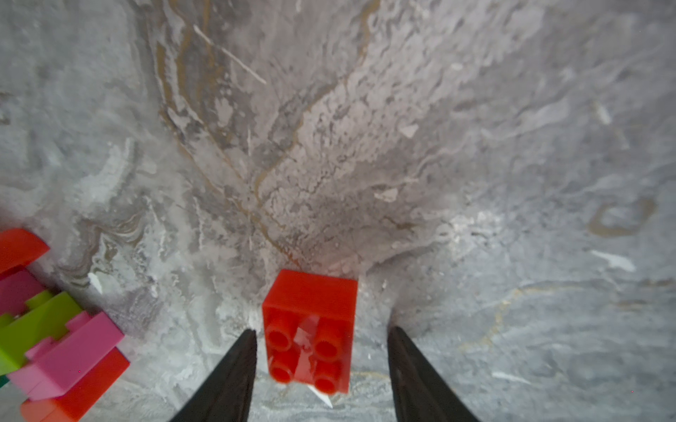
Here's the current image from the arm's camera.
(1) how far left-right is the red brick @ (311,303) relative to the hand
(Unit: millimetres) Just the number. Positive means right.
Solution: -5
